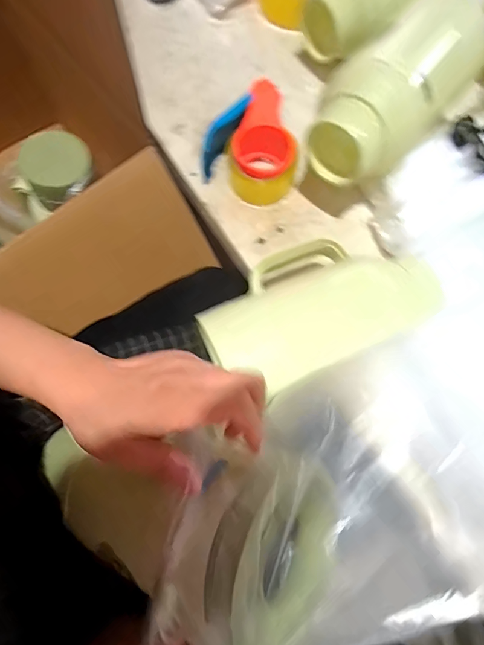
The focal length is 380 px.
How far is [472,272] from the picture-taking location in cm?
50.3

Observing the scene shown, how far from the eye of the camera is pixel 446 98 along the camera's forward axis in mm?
513

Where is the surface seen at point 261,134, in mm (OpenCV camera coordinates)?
(26, -254, 531)

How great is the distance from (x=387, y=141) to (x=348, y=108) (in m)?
0.058

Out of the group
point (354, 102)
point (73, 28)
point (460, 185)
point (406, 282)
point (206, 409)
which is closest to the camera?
point (206, 409)

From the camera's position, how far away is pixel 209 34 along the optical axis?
2.180ft

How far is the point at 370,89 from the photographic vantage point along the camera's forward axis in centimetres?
42.5

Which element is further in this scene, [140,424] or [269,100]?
[269,100]

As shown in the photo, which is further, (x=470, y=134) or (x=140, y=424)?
(x=470, y=134)

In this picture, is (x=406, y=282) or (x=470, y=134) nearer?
(x=406, y=282)

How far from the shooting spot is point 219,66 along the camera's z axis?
0.635 metres

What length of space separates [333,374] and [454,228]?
0.345 metres

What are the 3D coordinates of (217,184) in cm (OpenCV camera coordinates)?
(-3.5, -19.9, 56.6)

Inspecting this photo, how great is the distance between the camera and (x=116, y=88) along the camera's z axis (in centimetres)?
68.9

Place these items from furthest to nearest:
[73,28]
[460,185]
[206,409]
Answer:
[73,28] > [460,185] > [206,409]

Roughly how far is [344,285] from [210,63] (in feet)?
1.563

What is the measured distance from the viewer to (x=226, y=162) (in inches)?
22.00

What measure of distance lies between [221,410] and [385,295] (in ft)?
0.750

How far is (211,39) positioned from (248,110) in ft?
0.785

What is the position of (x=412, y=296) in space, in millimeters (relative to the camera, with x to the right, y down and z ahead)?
(168, -24, 371)

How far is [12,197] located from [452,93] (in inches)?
25.76

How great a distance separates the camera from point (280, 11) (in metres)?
0.721

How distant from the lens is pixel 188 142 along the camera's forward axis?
0.572 m
